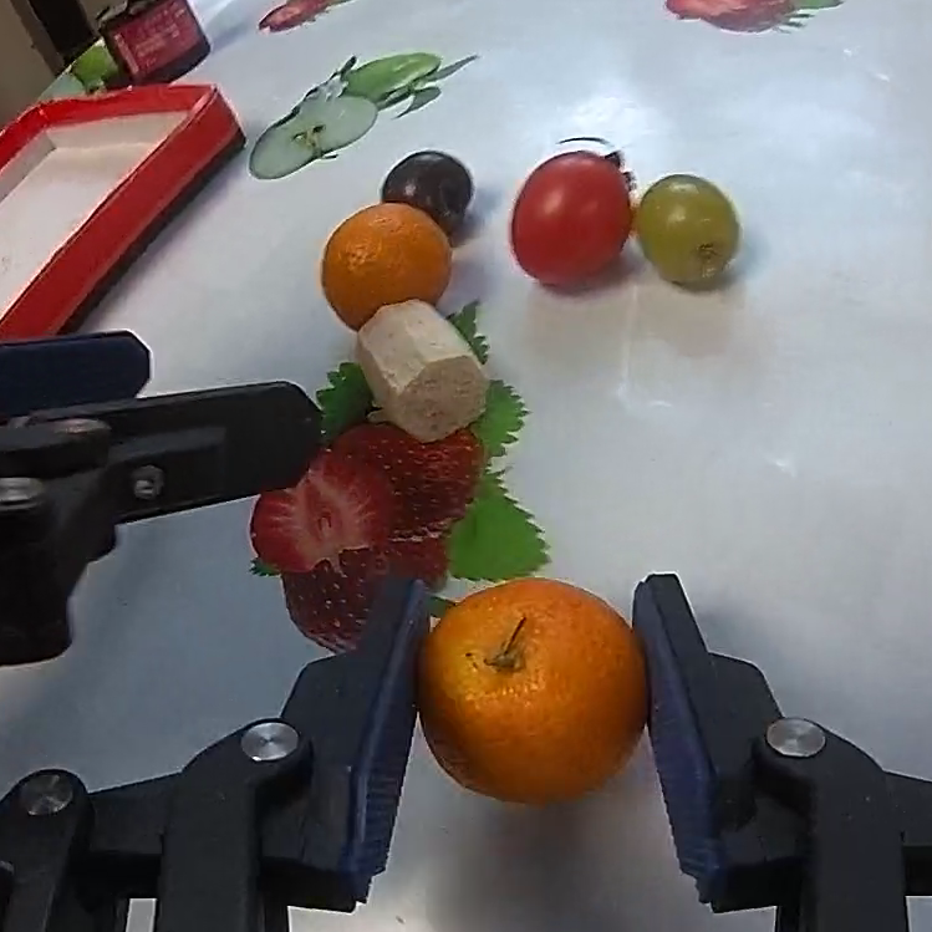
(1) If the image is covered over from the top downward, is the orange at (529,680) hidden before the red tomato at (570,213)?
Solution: no
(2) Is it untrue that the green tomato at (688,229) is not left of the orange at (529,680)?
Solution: no
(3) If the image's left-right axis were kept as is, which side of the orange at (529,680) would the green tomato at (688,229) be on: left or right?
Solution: right
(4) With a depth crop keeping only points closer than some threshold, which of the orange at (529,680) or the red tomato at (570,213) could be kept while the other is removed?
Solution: the orange
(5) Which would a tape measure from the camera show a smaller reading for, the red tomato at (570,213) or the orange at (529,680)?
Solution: the orange
